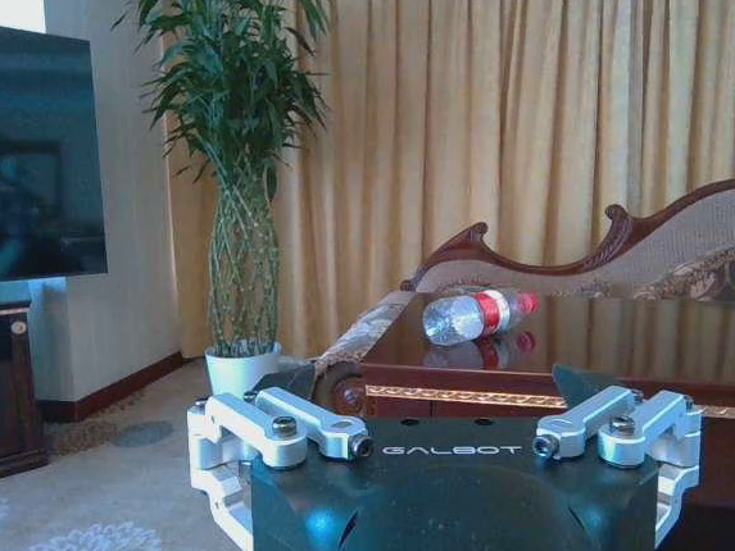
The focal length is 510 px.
Prompt: Using depth, how far is the bottle near (454, 320) from the white pot near (232, 376)?
Response: About 1.71 m, straight-line.

Prompt: Compared to 0.08 m, is the bottle near (454, 320) wider?
Response: No.

Prompt: Camera-to-bottle near (454, 320) range?
Response: Looks like 0.67 m.

